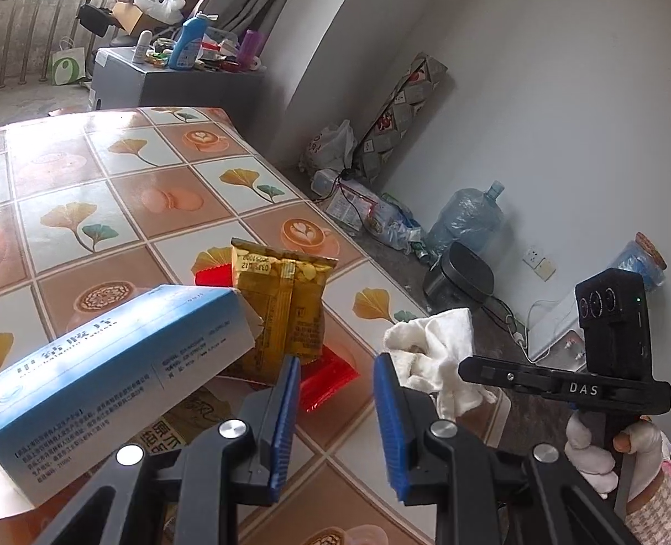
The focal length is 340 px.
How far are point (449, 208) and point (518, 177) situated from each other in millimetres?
398

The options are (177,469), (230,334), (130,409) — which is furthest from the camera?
(230,334)

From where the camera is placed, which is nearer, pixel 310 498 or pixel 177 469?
pixel 177 469

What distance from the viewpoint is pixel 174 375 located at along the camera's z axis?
0.401 ft

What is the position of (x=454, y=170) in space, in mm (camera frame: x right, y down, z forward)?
(591, -512, 1580)

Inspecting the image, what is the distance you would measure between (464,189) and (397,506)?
58.56 inches

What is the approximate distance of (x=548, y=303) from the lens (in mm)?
1513

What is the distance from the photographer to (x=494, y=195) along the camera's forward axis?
1.396 metres

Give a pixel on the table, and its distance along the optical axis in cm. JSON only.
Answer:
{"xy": [122, 200], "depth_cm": 25.5}

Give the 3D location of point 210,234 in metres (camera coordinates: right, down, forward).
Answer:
(-0.108, -0.034, 0.279)

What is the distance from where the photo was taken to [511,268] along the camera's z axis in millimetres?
1575

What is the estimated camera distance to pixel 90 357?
4.06 inches

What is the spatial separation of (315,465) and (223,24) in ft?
5.153

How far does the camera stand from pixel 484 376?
0.190 m

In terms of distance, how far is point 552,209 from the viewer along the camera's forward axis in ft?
4.515

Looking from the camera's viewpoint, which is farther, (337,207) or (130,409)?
(337,207)

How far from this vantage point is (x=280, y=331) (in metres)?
0.196

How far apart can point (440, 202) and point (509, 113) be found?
59.3 centimetres

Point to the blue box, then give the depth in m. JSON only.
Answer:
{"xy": [111, 383], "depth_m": 0.099}
